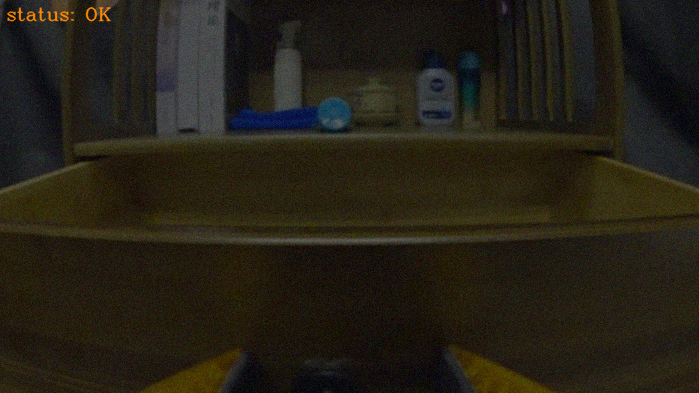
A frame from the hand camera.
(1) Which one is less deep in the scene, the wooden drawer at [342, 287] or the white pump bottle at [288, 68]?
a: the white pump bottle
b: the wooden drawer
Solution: b
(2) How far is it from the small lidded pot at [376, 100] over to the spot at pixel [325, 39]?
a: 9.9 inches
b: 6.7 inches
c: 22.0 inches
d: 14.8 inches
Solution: b
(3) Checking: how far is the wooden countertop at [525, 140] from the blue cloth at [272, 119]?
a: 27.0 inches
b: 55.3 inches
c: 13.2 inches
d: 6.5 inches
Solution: c
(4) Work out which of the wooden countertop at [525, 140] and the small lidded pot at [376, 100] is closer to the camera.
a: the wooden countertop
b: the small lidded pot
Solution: a
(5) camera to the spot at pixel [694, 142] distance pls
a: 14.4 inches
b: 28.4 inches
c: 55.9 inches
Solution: b
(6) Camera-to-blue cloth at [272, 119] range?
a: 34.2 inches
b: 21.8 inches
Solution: b
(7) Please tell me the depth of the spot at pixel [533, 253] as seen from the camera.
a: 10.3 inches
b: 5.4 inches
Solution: b
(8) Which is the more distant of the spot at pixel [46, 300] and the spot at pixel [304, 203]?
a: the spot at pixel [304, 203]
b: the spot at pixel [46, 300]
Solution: a
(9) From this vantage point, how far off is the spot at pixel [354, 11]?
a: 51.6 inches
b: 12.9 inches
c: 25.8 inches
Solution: c
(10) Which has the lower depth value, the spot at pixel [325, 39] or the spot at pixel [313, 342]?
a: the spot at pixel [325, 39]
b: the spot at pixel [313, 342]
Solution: b
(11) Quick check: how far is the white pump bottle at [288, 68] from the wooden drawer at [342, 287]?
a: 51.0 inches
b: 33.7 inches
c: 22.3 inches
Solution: c
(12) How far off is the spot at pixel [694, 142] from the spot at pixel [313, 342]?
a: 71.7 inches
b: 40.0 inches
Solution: b
